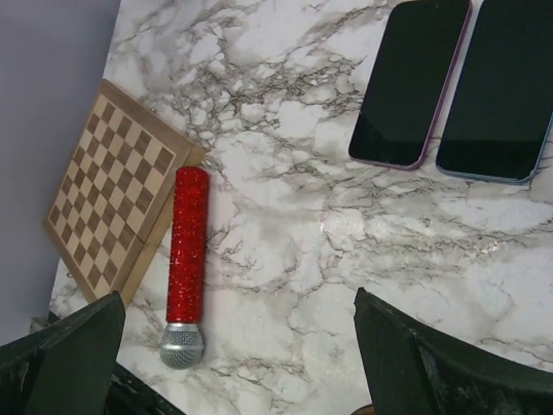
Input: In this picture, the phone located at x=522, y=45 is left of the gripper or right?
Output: Hmm, right.
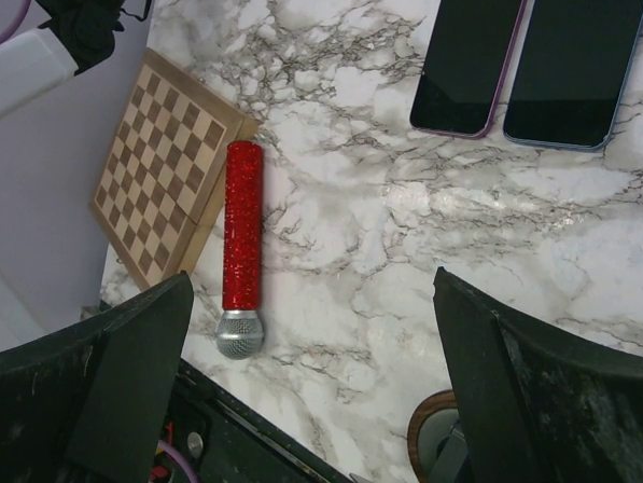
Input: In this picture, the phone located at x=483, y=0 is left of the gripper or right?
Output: Hmm, right.
